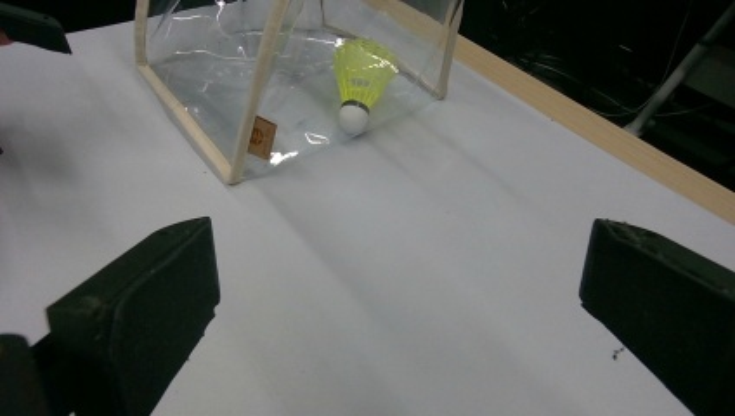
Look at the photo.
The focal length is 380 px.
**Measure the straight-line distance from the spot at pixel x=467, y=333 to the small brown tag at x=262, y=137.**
20.3 cm

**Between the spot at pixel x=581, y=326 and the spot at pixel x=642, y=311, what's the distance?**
20.8 cm

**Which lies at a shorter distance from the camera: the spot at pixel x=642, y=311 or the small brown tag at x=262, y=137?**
the spot at pixel x=642, y=311

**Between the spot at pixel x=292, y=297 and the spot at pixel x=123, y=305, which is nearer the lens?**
the spot at pixel x=123, y=305

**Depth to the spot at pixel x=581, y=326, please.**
25.3 cm

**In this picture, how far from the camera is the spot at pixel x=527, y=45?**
173.0 cm

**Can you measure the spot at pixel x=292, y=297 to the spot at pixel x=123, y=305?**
19.6 cm

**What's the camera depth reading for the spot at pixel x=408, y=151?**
35.0 cm

